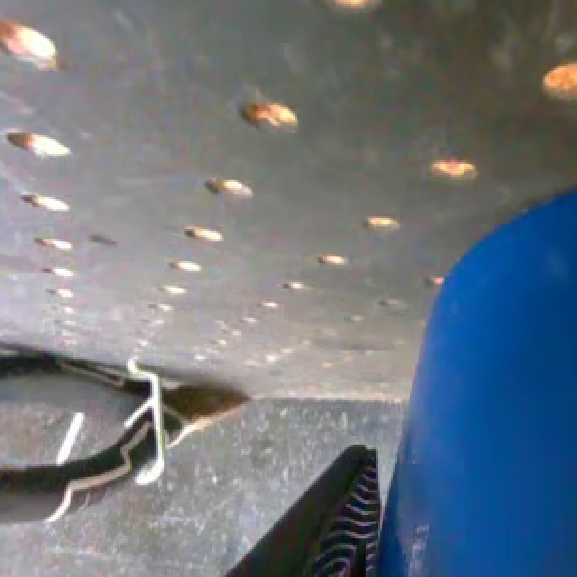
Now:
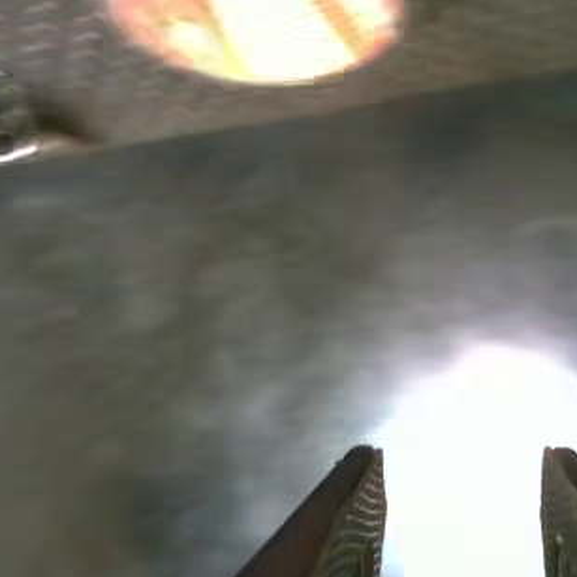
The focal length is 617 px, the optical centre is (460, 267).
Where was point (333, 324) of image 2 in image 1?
out of view
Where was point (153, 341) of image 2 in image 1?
out of view
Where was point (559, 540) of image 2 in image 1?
on the gripper
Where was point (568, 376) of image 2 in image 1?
out of view
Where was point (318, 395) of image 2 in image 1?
out of view
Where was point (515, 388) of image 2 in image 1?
out of view
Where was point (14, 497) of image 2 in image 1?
out of view
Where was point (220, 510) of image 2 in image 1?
out of view
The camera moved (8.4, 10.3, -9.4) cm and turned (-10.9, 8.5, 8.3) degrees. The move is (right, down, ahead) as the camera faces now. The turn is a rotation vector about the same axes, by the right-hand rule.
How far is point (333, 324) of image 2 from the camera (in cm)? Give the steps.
Same point in image 1: out of view, so can't triangulate
Depth by eye ≈ 40.2 cm
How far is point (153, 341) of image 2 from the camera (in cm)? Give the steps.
Same point in image 1: out of view, so can't triangulate
Depth by eye ≈ 42.0 cm
